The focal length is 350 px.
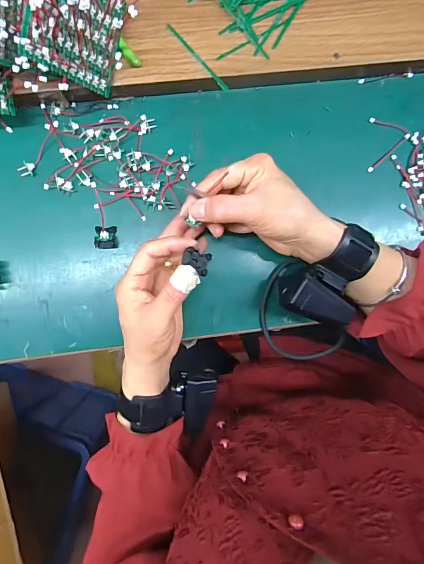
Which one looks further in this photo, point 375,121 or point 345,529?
point 375,121

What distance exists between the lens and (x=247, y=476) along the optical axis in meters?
0.285

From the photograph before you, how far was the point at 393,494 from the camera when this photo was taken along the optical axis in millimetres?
228

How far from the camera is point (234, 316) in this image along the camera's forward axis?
0.369 meters

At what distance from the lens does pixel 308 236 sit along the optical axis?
0.289m

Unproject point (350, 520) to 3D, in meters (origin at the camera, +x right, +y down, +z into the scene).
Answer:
(0.084, 0.144, 0.227)

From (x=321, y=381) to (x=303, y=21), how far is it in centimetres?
41.3

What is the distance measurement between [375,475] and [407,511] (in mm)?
27

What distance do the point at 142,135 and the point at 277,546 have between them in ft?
1.167

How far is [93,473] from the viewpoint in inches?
13.36

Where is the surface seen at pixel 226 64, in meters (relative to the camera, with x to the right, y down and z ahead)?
(0.013, -0.215, 0.332)

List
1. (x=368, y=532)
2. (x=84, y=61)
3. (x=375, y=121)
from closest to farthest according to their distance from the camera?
(x=368, y=532)
(x=84, y=61)
(x=375, y=121)

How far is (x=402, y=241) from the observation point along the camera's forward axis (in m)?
0.378

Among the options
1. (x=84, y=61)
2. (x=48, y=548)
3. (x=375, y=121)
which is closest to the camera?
(x=84, y=61)

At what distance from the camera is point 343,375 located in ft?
1.544

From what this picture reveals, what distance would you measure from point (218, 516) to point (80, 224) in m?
0.281

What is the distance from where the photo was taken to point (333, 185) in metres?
0.373

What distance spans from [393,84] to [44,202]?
38.7 centimetres

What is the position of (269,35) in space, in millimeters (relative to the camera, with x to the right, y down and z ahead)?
(56, -245, 334)

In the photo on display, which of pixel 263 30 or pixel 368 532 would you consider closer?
pixel 368 532

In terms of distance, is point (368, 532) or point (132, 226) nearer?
point (368, 532)

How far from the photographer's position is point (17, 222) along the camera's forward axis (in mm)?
346

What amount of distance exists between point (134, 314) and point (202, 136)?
0.199 m
